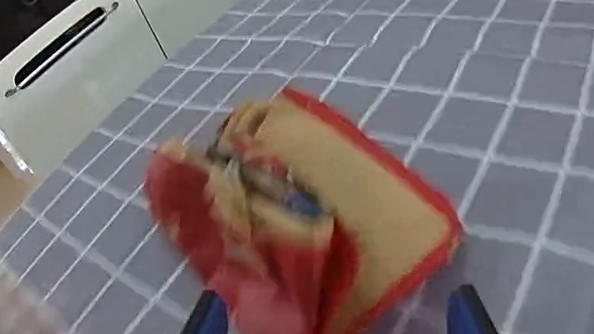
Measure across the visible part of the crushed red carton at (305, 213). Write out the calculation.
Actual size ≈ 8.8 cm
Opposite edges: (205, 285), (391, 153)
Size in the image = √((391 − 205)² + (285 − 153)²) = 228 px
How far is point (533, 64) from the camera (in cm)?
24.0
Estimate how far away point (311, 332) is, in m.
0.136
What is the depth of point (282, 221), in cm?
14.5
